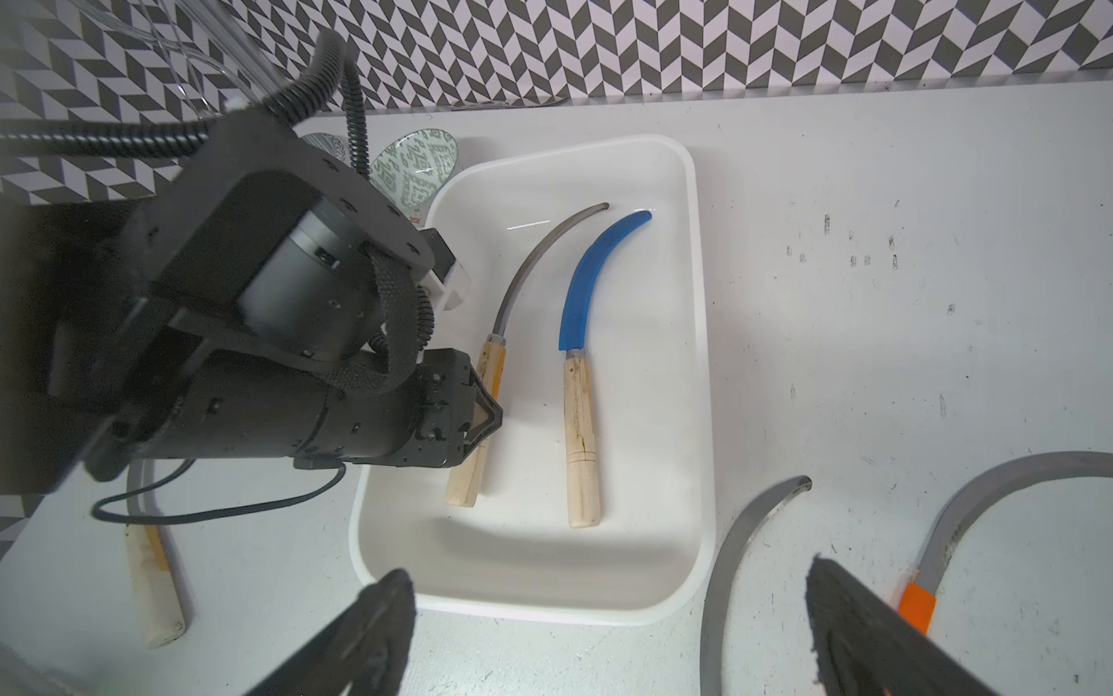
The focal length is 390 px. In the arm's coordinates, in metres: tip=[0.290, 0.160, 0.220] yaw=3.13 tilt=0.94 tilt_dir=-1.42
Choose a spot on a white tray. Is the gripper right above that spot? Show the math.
White tray: at (496, 559)
Spot straight below the gripper: (643, 575)
Error right in the picture ≈ -0.109 m
Error up in the picture ≈ 0.008 m
Picture right, in the arm's axes = (cos(yaw), sin(yaw)) = (cos(3.13), sin(3.13)) = (-1.000, 0.012)
Picture up, in the arm's axes = (-sin(yaw), cos(yaw)) = (-0.012, -1.000)
Move = error right × picture right + error up × picture up = -0.109 × (-1.000, 0.012) + 0.008 × (-0.012, -1.000) = (0.109, -0.009) m
Target = tip + move = (0.290, 0.160) + (0.109, -0.009) = (0.399, 0.151) m
Length of the move = √(0.109² + (-0.009)²) = 0.109 m
Lined up (within 0.02 m)? 0.109 ≥ 0.02, so no
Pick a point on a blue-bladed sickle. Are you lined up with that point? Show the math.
Blue-bladed sickle: at (585, 508)
Spot straight below the gripper: (643, 575)
Error right in the picture ≈ -0.039 m
Error up in the picture ≈ 0.041 m
Picture right, in the arm's axes = (cos(yaw), sin(yaw)) = (cos(3.13), sin(3.13)) = (-1.000, 0.012)
Picture up, in the arm's axes = (-sin(yaw), cos(yaw)) = (-0.012, -1.000)
Move = error right × picture right + error up × picture up = -0.039 × (-1.000, 0.012) + 0.041 × (-0.012, -1.000) = (0.039, -0.041) m
Target = tip + move = (0.290, 0.160) + (0.039, -0.041) = (0.329, 0.119) m
Length of the move = √(0.039² + (-0.041)²) = 0.057 m
Lined up (within 0.02 m)? 0.057 ≥ 0.02, so no
